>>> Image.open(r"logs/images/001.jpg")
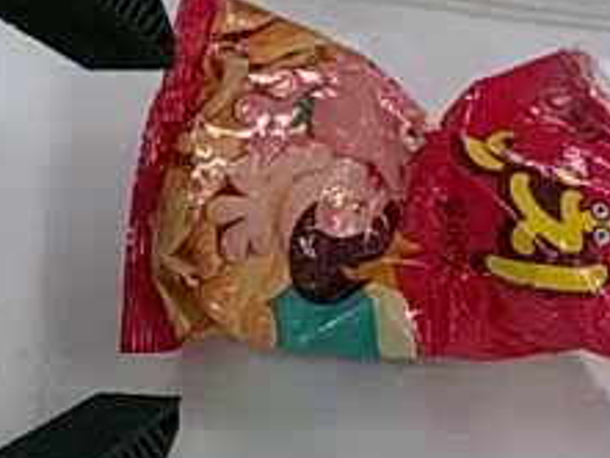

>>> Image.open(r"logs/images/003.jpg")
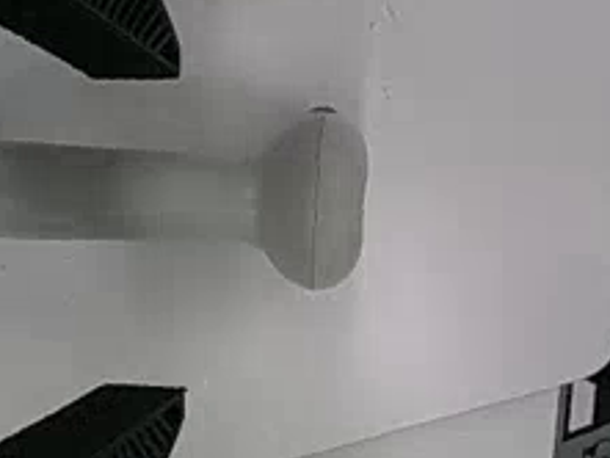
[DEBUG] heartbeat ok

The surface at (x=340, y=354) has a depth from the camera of 30.2 cm.
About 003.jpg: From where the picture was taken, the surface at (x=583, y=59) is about 34.2 cm away.
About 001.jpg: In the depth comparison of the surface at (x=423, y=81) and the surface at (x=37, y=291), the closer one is the surface at (x=37, y=291).
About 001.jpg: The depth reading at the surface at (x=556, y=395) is 22.5 cm.
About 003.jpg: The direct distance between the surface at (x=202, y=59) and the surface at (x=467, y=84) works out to 13.9 cm.
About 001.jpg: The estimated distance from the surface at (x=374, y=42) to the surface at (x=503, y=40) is 12.9 cm.
